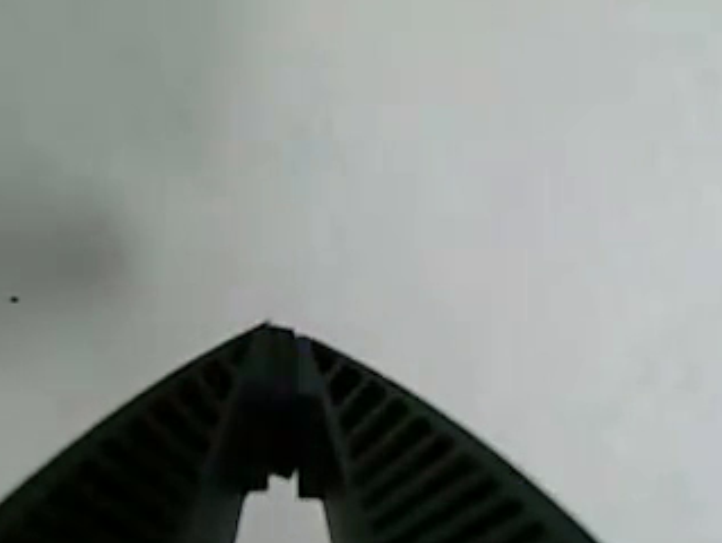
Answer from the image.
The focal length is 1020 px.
ok so point <483, 433> and point <184, 32>, which one is further away from the camera in this shot
point <483, 433>

Which has the larger distance to the camera, point <619, 453> or point <668, 109>?
point <619, 453>

In this picture, how far from the camera is point <143, 270>, in mm? Just the number.
146

How far is point <483, 433> from point <553, 419>, in mm? Just the number.
11

